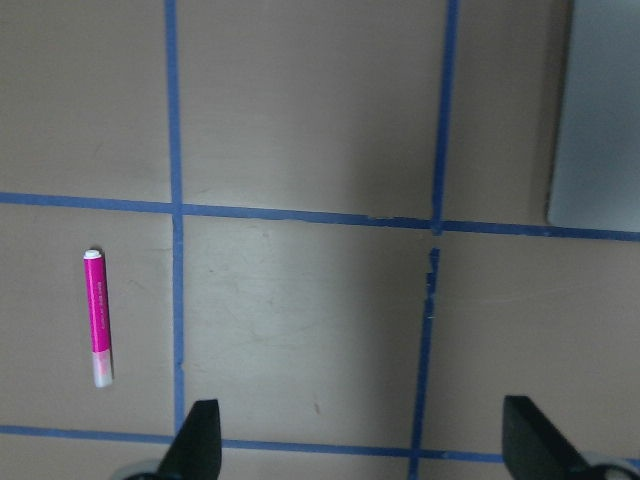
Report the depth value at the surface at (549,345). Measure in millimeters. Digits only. 465
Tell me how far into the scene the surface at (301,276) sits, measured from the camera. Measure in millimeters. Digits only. 440
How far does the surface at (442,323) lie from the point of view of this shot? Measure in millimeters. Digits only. 454
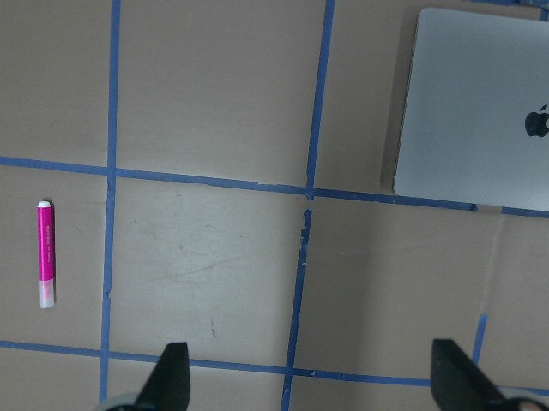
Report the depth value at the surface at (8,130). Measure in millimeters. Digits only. 462
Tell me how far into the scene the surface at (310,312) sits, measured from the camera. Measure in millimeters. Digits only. 501
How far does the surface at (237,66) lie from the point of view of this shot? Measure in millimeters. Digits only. 451
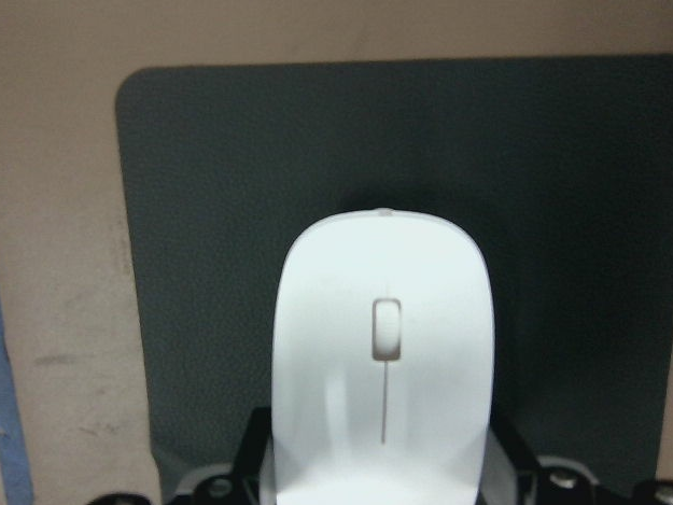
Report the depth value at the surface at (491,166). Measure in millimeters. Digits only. 144
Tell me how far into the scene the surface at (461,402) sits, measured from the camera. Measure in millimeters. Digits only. 135
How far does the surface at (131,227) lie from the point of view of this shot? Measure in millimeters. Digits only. 149
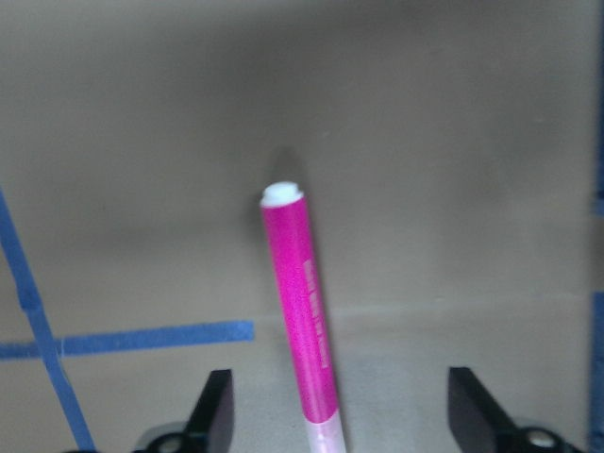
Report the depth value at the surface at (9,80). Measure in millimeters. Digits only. 197
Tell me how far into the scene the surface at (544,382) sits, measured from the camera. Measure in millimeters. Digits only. 216
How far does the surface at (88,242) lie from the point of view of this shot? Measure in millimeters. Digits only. 210
